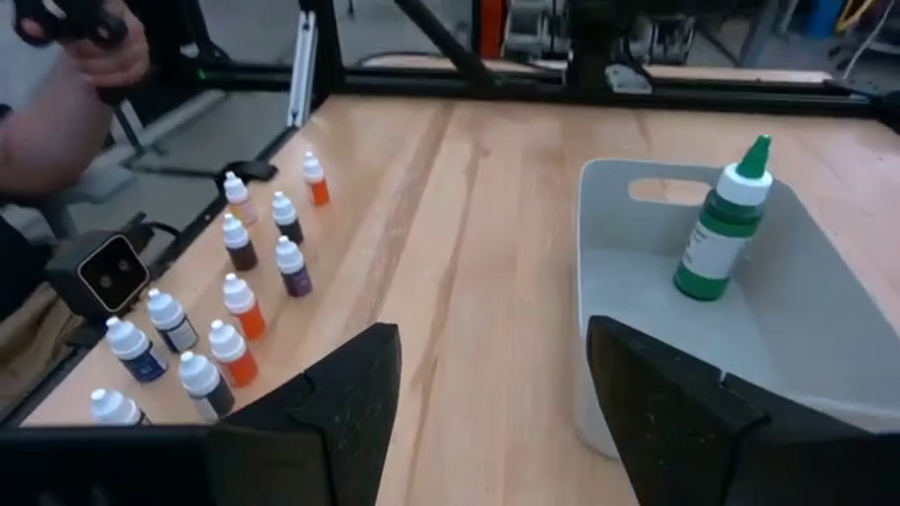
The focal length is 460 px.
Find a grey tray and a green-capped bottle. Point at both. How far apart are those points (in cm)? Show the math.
Grey tray: at (795, 331), depth ≈ 27.1 cm
Green-capped bottle: at (723, 232), depth ≈ 28.8 cm
Offset across the image ≈ 6.9 cm
Depth offset = 28.8 - 27.1 = 1.7 cm
Distance = sqrt(offset across the image^2 + depth offset^2) = sqrt(6.9^2 + 1.7^2) = 7.1 cm
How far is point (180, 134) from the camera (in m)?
2.587
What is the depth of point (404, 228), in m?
0.405
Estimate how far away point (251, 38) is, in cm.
341.6
